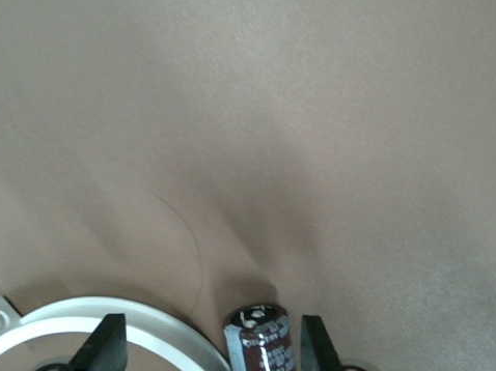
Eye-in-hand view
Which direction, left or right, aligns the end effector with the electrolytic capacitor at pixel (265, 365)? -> right
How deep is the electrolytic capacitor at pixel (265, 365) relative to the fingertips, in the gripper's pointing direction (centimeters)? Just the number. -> 0.7
